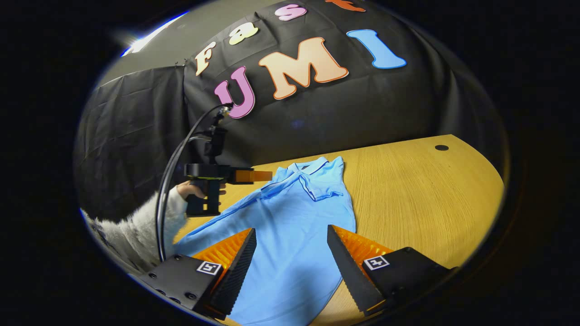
camera to pixel column 378, row 213 longer than camera to pixel column 326, row 203? Yes or no?
no
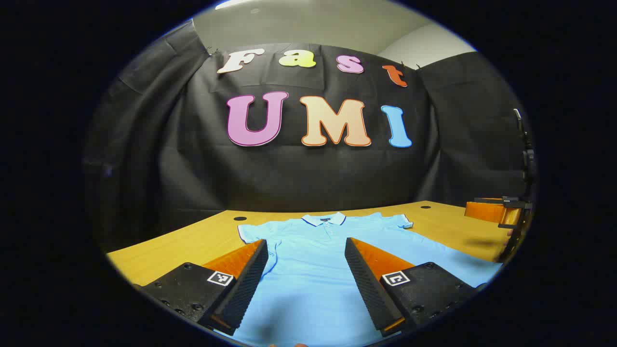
camera to pixel column 323, row 259 longer than camera to pixel column 259, row 98? Yes or no?
no
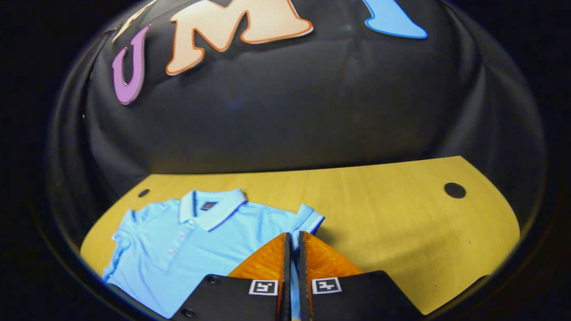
camera to pixel column 420, row 236 longer than camera to pixel column 354, row 174? Yes or no?
no
